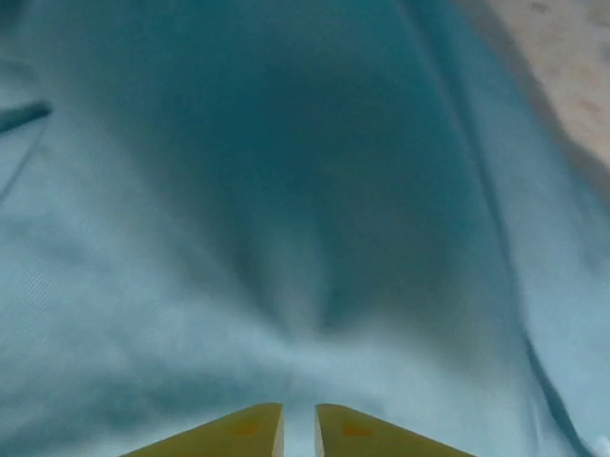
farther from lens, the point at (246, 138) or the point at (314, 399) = the point at (314, 399)
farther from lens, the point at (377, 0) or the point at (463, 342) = the point at (463, 342)
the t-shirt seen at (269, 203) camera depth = 0.10 m
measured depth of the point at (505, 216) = 0.11 m
